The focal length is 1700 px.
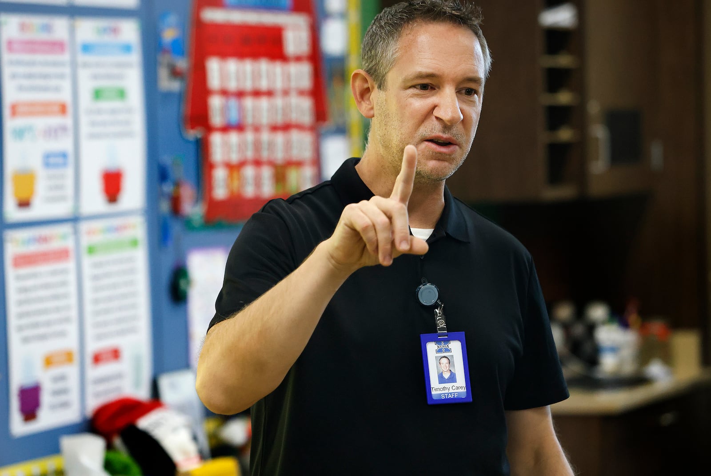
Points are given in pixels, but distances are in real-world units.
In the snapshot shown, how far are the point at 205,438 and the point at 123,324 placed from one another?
537 mm

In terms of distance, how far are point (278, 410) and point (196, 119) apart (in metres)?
2.73

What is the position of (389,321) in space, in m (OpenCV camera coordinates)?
(0.05, 0.13, 2.59)

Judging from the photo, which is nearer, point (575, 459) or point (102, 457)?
point (102, 457)

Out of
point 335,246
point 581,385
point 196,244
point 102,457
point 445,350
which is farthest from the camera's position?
point 581,385

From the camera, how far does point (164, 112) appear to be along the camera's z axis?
4996 millimetres

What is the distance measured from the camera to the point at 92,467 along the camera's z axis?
4184mm

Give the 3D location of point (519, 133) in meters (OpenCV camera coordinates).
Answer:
(0.61, -0.39, 6.27)

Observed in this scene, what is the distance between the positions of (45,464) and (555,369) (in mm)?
1871

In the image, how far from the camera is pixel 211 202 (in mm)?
5324

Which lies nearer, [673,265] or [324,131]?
[324,131]

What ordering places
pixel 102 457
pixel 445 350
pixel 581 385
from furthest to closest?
pixel 581 385
pixel 102 457
pixel 445 350

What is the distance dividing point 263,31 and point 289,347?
3502mm

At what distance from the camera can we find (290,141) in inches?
228

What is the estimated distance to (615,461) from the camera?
6.03 meters

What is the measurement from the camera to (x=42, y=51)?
14.3ft

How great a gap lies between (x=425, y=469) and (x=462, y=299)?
31cm

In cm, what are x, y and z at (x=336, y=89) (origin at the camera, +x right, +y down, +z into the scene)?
(-7, -54, 617)

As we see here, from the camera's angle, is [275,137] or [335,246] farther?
[275,137]

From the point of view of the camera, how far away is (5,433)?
420cm

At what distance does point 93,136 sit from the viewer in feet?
15.2

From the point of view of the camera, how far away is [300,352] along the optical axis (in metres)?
2.25

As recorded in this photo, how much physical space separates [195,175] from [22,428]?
48.4 inches
